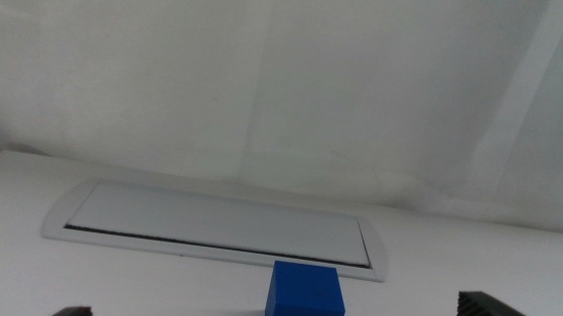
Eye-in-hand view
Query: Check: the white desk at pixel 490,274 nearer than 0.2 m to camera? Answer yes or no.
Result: No
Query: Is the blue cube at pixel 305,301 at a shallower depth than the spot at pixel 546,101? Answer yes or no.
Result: Yes
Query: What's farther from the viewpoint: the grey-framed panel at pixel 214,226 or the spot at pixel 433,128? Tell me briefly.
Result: I think the spot at pixel 433,128.
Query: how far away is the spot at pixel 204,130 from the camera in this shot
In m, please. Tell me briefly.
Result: Somewhere near 0.546 m.
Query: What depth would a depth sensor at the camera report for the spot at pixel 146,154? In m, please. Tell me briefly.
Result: Around 0.561 m.
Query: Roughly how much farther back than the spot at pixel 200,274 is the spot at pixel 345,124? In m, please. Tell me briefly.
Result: 0.147 m more distance.
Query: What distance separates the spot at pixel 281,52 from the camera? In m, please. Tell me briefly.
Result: 0.504 m or so.
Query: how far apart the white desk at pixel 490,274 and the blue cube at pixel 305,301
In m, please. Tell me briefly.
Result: Best guess: 0.274 m.
